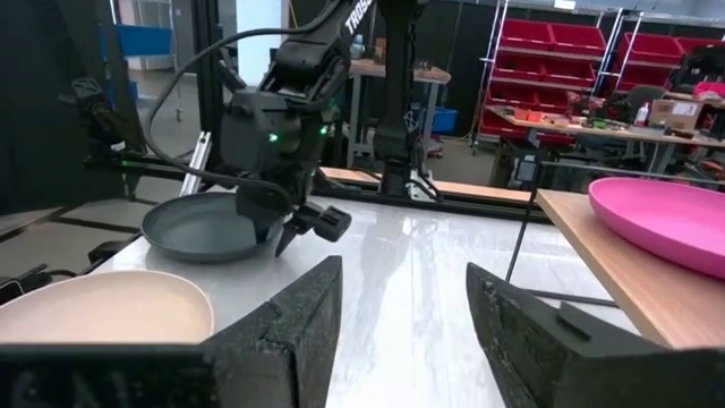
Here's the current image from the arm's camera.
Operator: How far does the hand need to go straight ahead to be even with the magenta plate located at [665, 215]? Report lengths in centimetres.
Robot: Approx. 26.3 cm.
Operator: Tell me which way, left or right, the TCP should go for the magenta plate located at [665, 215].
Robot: Right.
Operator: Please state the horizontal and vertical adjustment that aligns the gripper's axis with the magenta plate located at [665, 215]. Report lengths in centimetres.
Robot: Right 30.9 cm, then down 9.0 cm.
